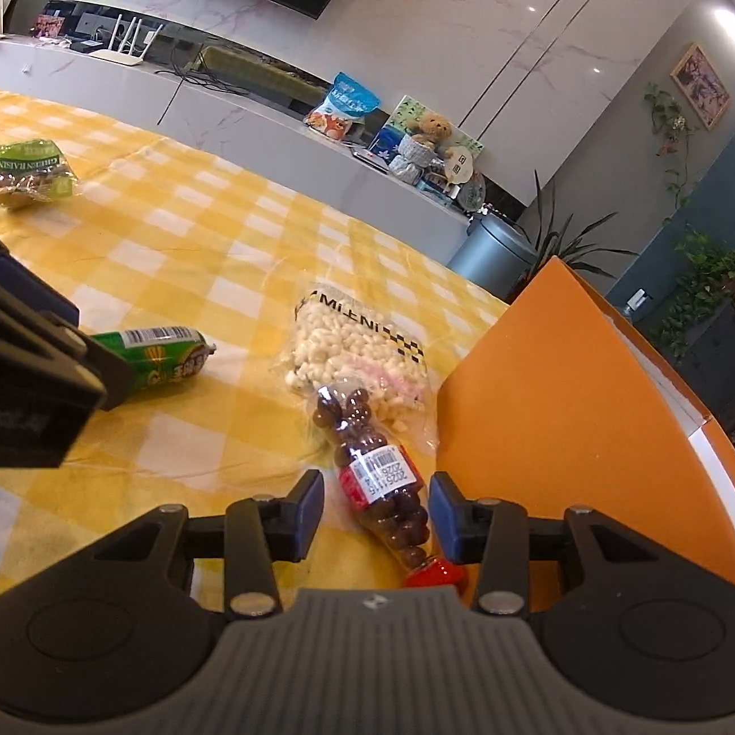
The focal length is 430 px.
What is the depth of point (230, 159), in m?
1.228
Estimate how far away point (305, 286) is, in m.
0.283
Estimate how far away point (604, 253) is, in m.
1.923
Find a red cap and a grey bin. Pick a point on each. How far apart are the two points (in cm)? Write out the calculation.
Red cap: at (436, 573), depth ~ 13.9 cm
Grey bin: at (496, 254), depth ~ 138.8 cm
Offset in the image plane ~ 64.2 cm
Depth offset = 138.8 - 13.9 = 124.9 cm
Total distance = sqrt(offset in the image plane**2 + depth offset**2) = sqrt(64.2**2 + 124.9**2) = 140.4 cm
